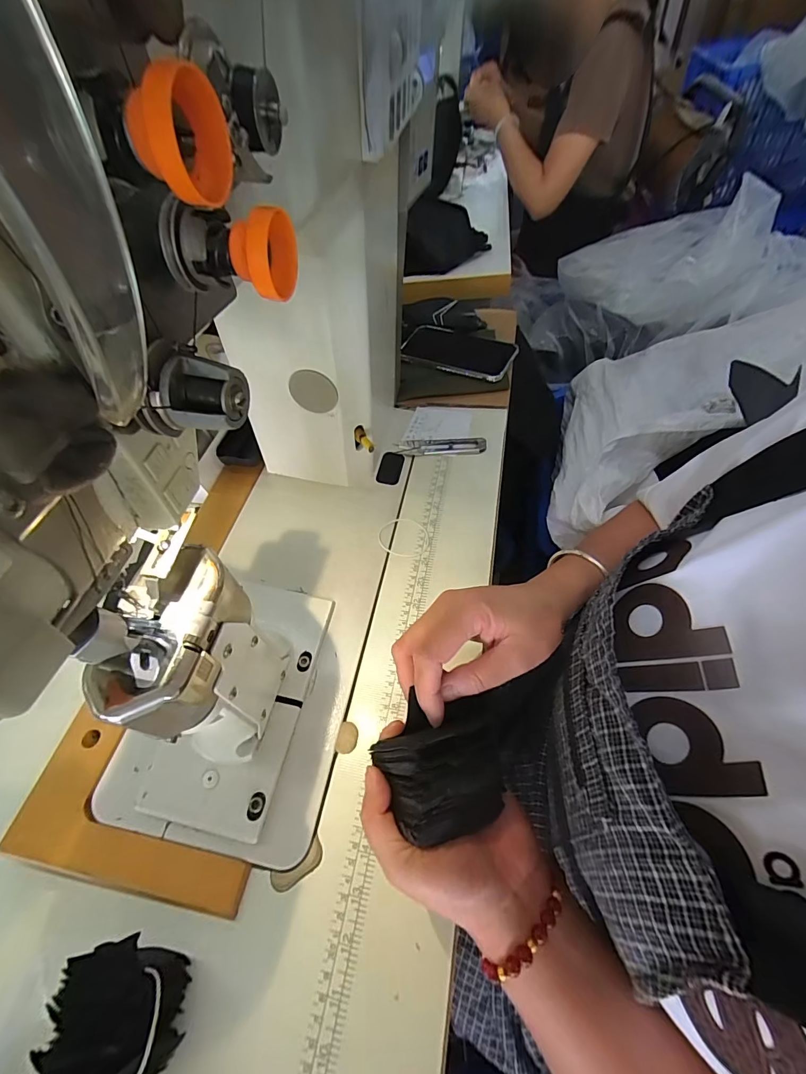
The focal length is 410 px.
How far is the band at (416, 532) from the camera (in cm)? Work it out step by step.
Edges: (380, 547), (423, 525)
Actual span across the line of sight ~ 5.3 cm
Span in the image = sqrt((423 - 380)**2 + (547 - 525)**2) = 48 px
Distance from the camera = focal length * actual span / span in the image = 410 * 5.3 / 48 = 45.3 cm
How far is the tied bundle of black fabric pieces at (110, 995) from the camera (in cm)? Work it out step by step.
Edges: (36, 1073), (188, 958)
Actual span across the line of sight ~ 11.0 cm
Span in the image = sqrt((188 - 36)**2 + (1073 - 958)**2) = 191 px
Distance from the camera = focal length * actual span / span in the image = 410 * 11.0 / 191 = 23.6 cm
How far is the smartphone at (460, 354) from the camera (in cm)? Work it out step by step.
Edges: (405, 341), (511, 365)
Actual span across the line of sight ~ 15.8 cm
Span in the image = sqrt((511 - 405)**2 + (365 - 341)**2) = 109 px
Distance from the camera = focal length * actual span / span in the image = 410 * 15.8 / 109 = 59.4 cm
